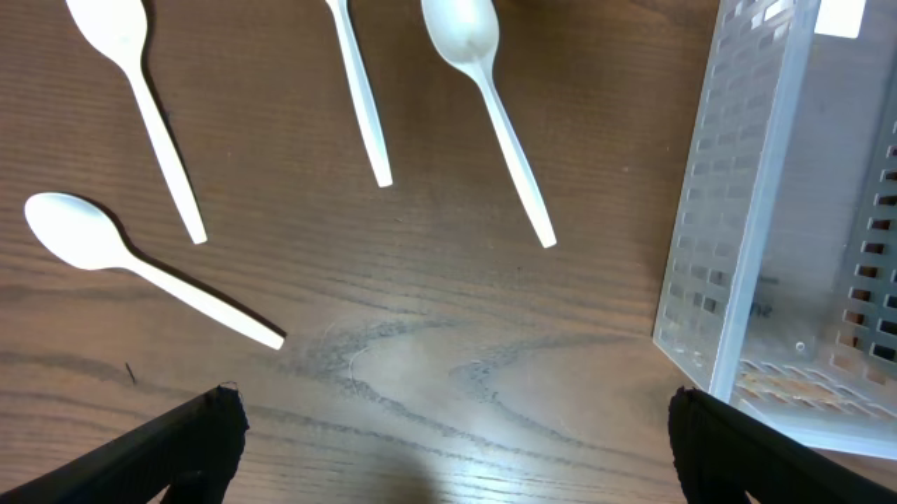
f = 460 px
Q: Which side of the gripper, from the camera's view, would a correct description put the white plastic spoon at [73, 226] on, left or right? Answer in JSON.
A: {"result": "left"}
Q: Does moving the white plastic spoon at [73, 226] to the image centre require decreasing its x-coordinate? Answer in JSON.
A: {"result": "no"}
Q: If this photo were printed as a transparency, would the white container at [777, 324] appear on the right or left when viewed face-down? Answer in JSON.
A: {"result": "left"}
